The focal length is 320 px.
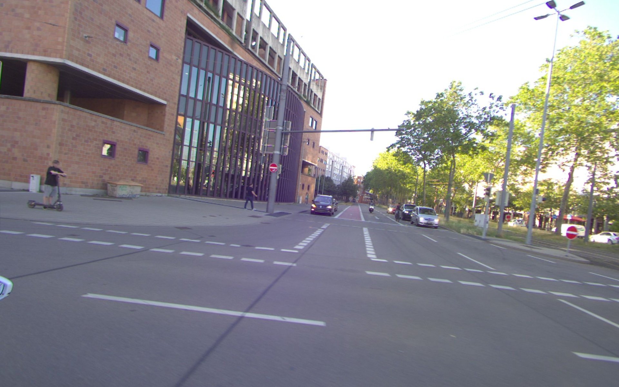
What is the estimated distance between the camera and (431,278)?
24.0 feet

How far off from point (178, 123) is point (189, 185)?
17.2 feet

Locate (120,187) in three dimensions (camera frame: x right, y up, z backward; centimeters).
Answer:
(-1089, 79, -1818)

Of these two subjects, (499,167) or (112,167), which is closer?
(112,167)

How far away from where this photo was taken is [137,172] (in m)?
20.7

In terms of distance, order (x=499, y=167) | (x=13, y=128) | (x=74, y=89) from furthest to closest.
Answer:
(x=499, y=167) → (x=74, y=89) → (x=13, y=128)

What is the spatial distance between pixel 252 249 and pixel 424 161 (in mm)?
37285

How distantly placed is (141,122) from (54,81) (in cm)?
589

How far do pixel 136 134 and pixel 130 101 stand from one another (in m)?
3.34

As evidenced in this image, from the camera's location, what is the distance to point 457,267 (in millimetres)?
9207

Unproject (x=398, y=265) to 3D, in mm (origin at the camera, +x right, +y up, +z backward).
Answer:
(2364, -1647, -8585)

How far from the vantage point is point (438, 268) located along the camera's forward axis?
8.77m

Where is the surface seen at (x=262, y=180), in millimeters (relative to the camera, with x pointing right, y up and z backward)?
(-4713, 1996, -30722)

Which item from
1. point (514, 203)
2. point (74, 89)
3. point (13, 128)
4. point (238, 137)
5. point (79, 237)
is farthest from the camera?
point (514, 203)

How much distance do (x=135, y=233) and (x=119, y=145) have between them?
12.7 meters

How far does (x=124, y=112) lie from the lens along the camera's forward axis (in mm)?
22140

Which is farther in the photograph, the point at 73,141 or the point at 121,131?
the point at 121,131

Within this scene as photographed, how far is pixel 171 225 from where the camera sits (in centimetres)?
1184

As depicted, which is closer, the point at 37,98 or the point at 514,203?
the point at 37,98

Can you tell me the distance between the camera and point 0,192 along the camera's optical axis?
612 inches

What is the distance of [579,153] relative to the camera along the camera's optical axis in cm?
3072

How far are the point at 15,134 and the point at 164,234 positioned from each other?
1302 cm

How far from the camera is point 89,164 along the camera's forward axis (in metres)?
17.8
